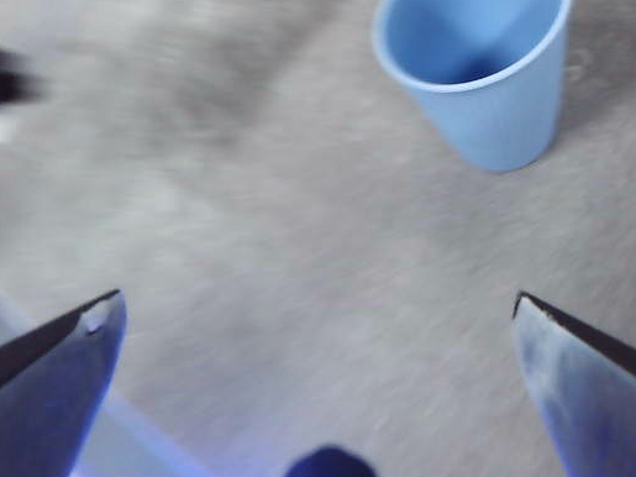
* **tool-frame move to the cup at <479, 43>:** 3.3 inches right; 1.6 inches up; 7.4 inches forward
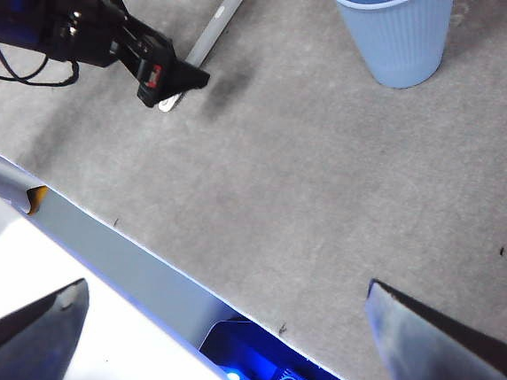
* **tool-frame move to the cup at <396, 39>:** 4.4 inches right; 3.2 inches up; 6.8 inches forward
